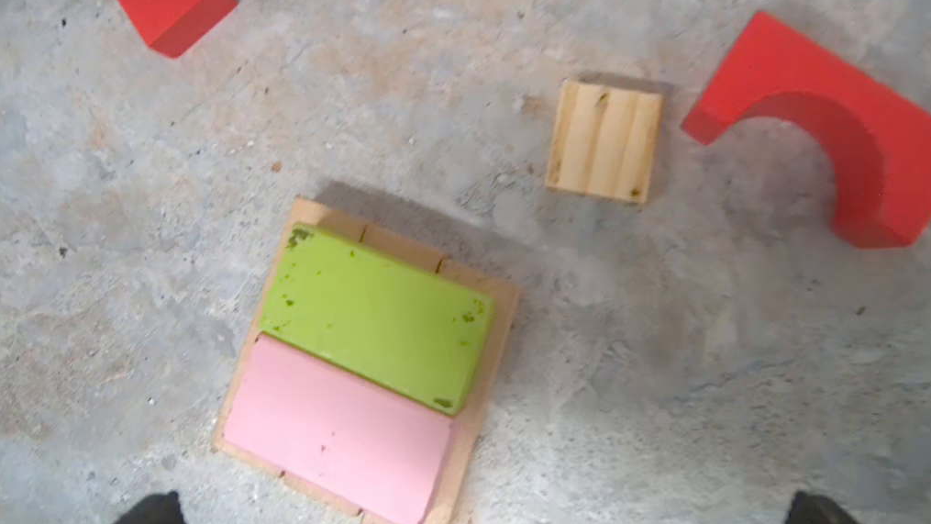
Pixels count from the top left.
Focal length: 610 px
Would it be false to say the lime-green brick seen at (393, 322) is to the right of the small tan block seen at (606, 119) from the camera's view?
yes

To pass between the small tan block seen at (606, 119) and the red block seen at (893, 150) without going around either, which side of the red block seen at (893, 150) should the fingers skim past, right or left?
left

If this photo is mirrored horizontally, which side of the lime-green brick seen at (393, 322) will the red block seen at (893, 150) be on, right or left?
left

